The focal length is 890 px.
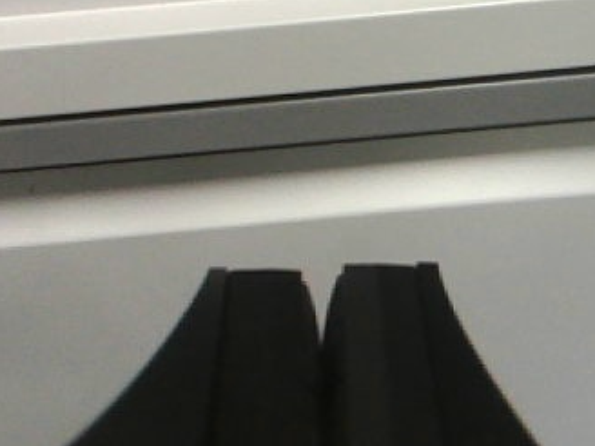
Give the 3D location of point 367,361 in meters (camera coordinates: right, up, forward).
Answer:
(0.007, -0.014, 0.097)

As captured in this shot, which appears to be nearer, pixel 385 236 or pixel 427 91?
pixel 427 91

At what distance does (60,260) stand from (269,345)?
0.224 metres

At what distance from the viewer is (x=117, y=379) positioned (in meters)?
0.342

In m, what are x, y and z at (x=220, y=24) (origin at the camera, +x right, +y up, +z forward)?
(-0.023, 0.060, 0.268)

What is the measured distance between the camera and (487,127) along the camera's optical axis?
0.968 ft

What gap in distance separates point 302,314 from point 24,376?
25.8 cm

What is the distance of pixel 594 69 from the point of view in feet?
0.915

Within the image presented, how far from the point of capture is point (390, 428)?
8.7 centimetres

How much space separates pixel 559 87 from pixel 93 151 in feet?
0.492

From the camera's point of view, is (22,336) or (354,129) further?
(22,336)

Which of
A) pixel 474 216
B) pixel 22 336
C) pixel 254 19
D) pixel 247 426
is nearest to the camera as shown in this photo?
pixel 247 426

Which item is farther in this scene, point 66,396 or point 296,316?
point 66,396

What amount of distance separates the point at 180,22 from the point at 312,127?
5.4 cm

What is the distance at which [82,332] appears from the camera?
0.330 metres

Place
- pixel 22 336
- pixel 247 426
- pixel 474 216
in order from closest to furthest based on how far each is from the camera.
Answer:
pixel 247 426 → pixel 474 216 → pixel 22 336

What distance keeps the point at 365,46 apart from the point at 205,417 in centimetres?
20.0

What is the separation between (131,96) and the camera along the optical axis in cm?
27.7

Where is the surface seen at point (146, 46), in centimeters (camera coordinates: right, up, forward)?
(-4.6, 5.3, 26.7)

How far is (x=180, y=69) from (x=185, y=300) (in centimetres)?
8.9

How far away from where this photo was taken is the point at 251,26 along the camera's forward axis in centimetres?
26.5

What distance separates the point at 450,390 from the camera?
93 mm

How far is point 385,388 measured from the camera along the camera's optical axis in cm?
9.3
